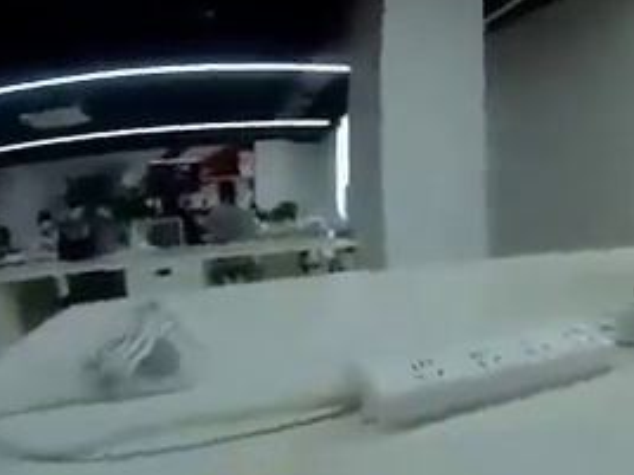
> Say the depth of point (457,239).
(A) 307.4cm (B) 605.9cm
(A) 307.4cm
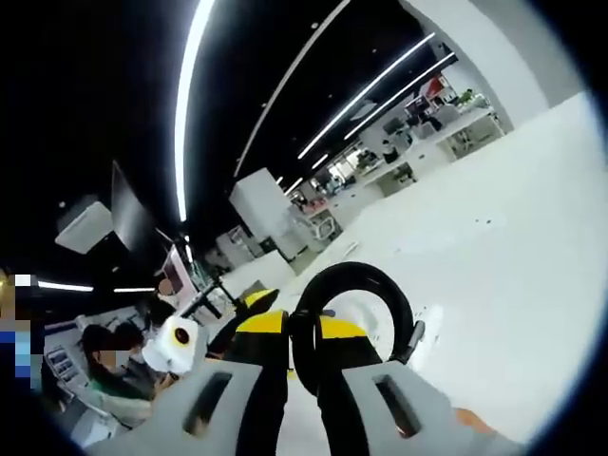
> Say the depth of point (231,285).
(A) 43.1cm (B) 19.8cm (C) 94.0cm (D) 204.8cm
(D) 204.8cm
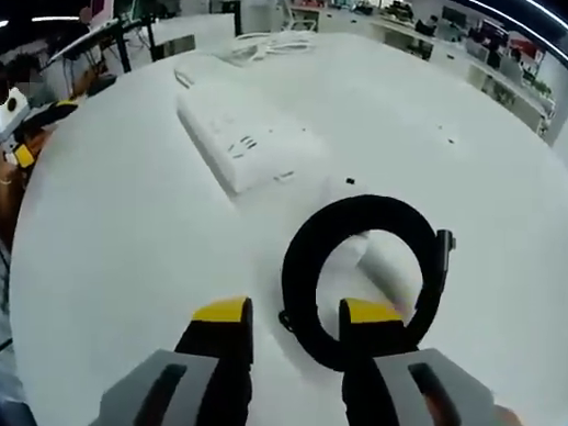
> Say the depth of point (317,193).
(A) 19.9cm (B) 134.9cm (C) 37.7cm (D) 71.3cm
(A) 19.9cm
